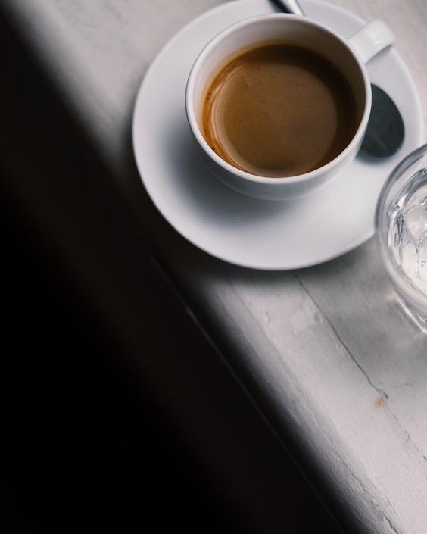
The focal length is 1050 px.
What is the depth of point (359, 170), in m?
0.505
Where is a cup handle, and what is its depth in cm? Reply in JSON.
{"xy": [372, 39], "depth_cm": 49.9}
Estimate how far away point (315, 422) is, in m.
0.499
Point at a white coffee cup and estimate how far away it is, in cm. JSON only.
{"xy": [310, 40], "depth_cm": 50.5}
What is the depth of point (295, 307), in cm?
50.8
